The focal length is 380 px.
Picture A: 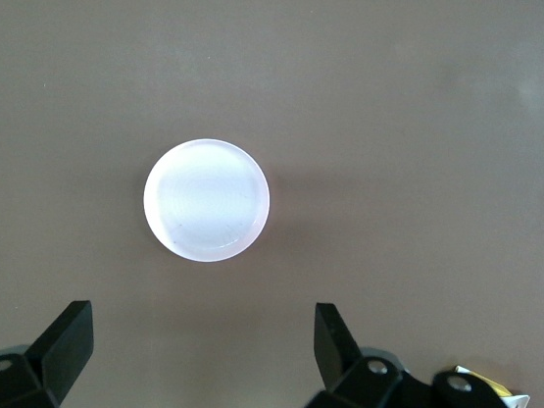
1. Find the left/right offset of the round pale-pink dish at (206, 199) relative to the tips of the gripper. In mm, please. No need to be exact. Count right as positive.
-25
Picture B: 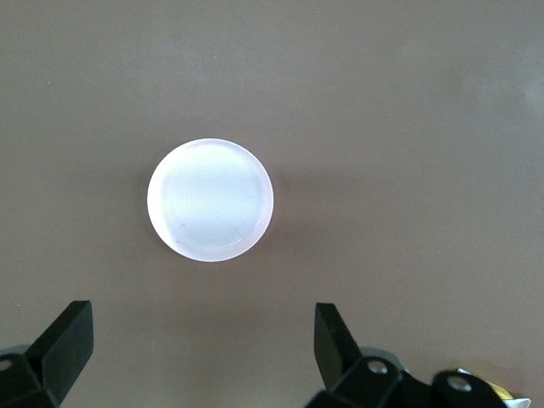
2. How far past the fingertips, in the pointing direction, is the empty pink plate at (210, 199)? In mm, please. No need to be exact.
404
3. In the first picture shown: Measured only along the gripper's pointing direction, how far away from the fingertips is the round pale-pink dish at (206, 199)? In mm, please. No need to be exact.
406
